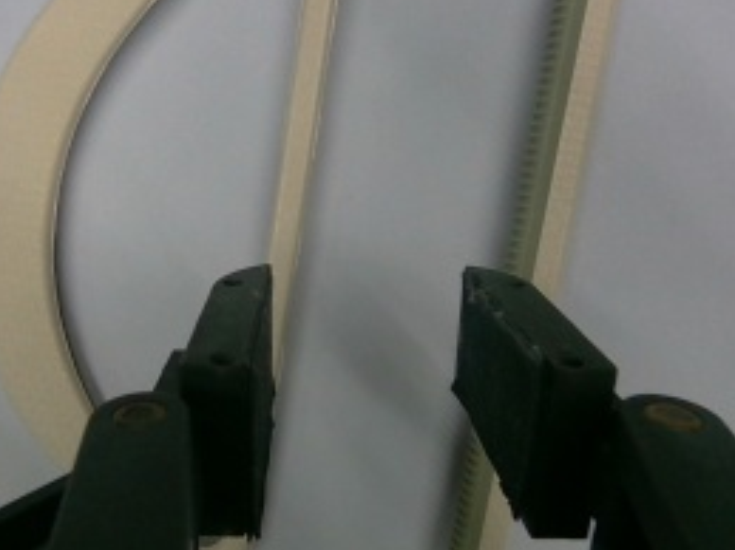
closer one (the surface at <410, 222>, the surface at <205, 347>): the surface at <205, 347>
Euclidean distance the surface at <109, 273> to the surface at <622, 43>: 4.9 inches
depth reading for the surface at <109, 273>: 5.3 inches
